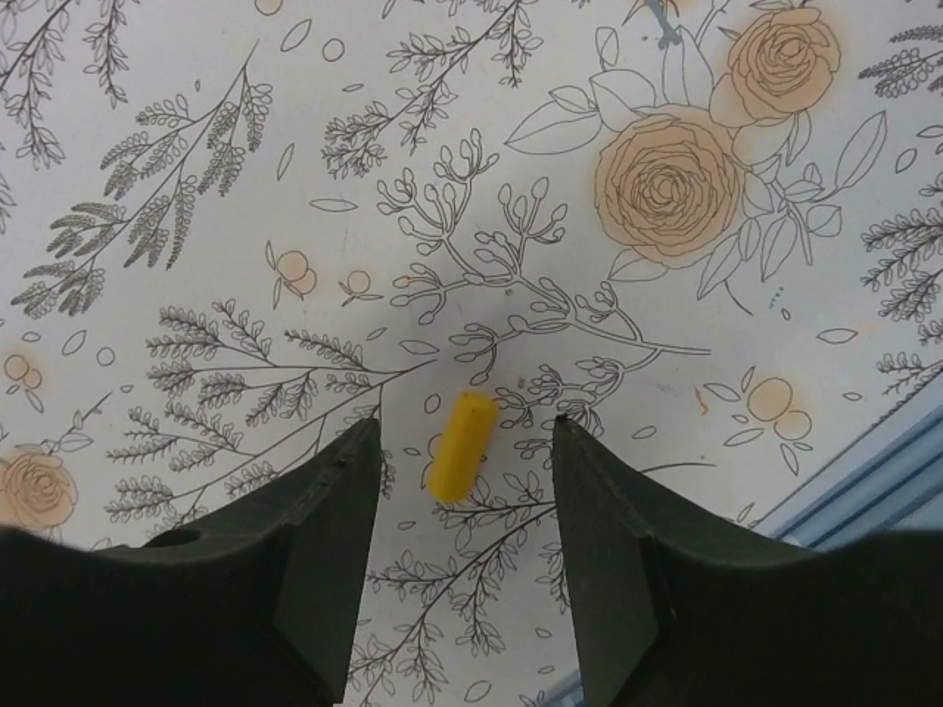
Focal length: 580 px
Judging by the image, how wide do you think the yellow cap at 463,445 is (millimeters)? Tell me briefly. The yellow cap at 463,445 is approximately 12 millimeters in width.
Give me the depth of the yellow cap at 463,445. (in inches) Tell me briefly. Looking through the camera, the yellow cap at 463,445 is about 6.6 inches away.
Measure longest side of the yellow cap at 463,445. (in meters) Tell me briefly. Measured along its longest side, the yellow cap at 463,445 is about 0.033 meters.
